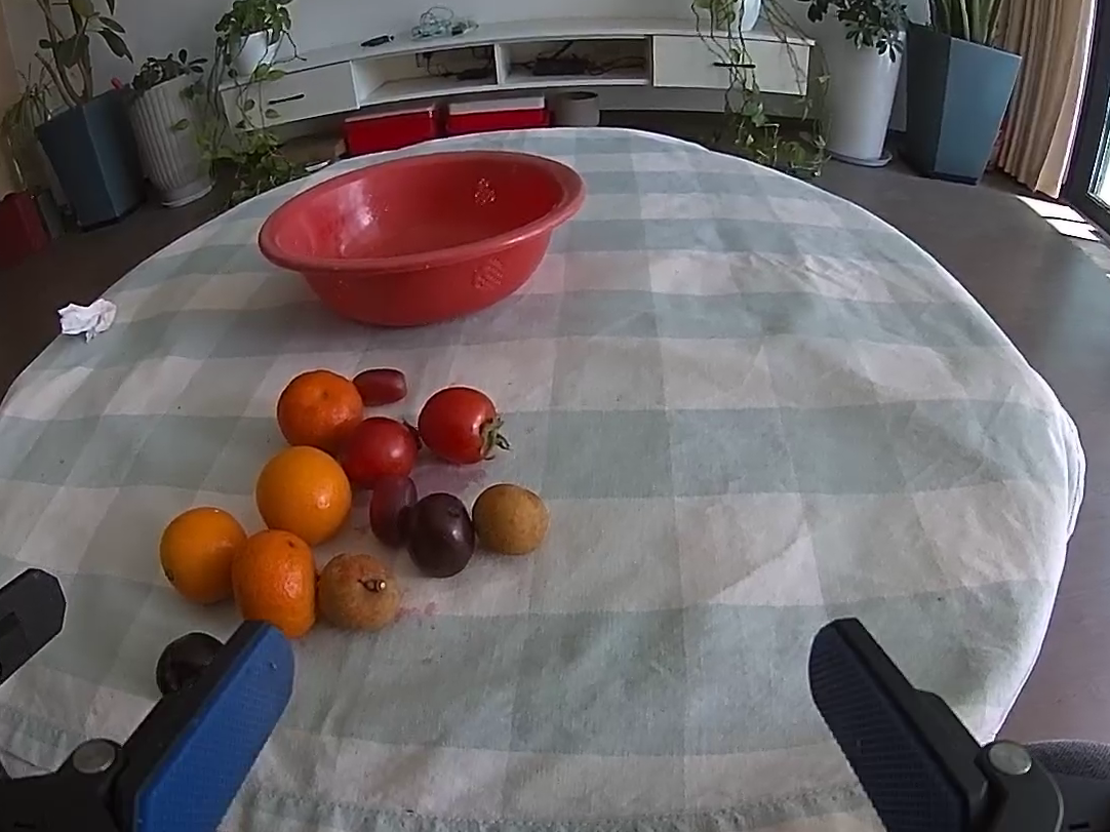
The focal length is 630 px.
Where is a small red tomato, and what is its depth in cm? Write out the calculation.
Pixel: (458, 424)
Edge pixels: (444, 389), (473, 462)
Size in the image = √((473 − 444)² + (462 − 389)²) = 79 px
Real size ≈ 3.3 cm
Distance = focal length × real size ÷ size in the image = 630 × 3.3 ÷ 79 = 26.3 cm
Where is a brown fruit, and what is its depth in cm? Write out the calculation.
Pixel: (509, 517)
Edge pixels: (472, 515), (548, 523)
Size in the image = √((548 − 472)² + (523 − 515)²) = 76 px
Real size ≈ 2.7 cm
Distance = focal length × real size ÷ size in the image = 630 × 2.7 ÷ 76 = 22.4 cm
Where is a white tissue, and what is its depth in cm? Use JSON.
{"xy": [93, 318], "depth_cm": 37.8}
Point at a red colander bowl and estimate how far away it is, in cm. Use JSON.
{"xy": [446, 252], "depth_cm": 28.5}
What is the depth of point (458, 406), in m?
0.258
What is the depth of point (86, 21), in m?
1.537
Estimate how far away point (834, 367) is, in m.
0.301
